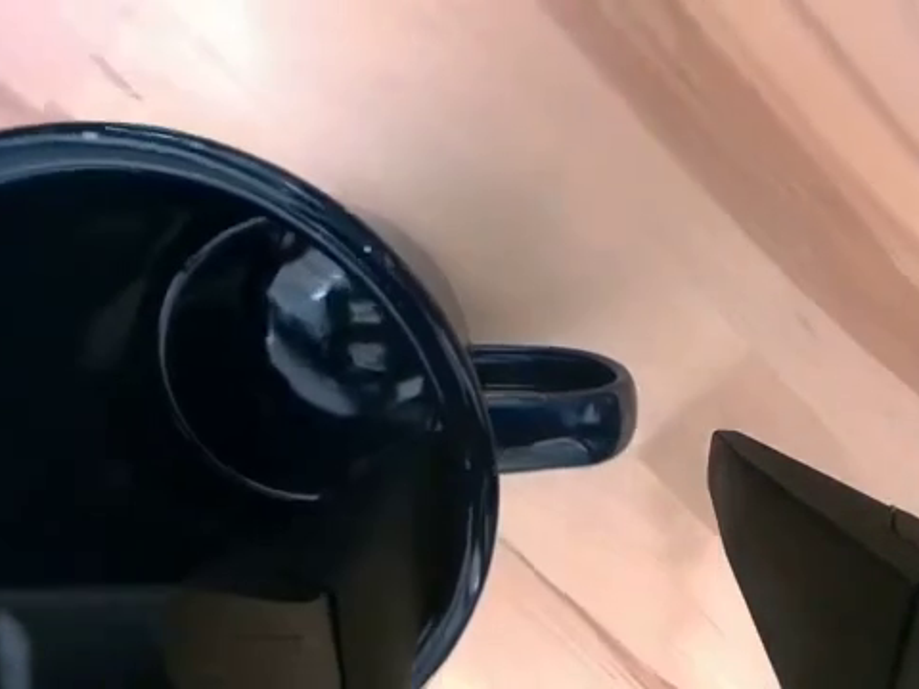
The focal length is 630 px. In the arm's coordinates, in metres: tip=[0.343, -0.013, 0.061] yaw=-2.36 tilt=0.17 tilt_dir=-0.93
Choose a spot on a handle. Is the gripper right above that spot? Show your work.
Handle: at (554, 406)
Where the gripper would land: (589, 445)
Offset right in the image ≈ -0.006 m
Offset up in the image ≈ 0.006 m
Image right, in the arm's axes = (cos(yaw), sin(yaw)) = (cos(-2.36), sin(-2.36)) = (-0.710, -0.704)
Image up, in the arm's axes = (-sin(yaw), cos(yaw)) = (0.704, -0.710)
Move = offset right × image right + offset up × image up = -0.006 × (-0.710, -0.704) + 0.006 × (0.704, -0.710) = (0.008, 0.000) m
New position = tip + move = (0.343, -0.013) + (0.008, 0.000) = (0.351, -0.013) m
Length of the move = √(0.008² + 0.000²) = 0.008 m
Lined up (within 0.02 m)? 0.008 < 0.02, so yes
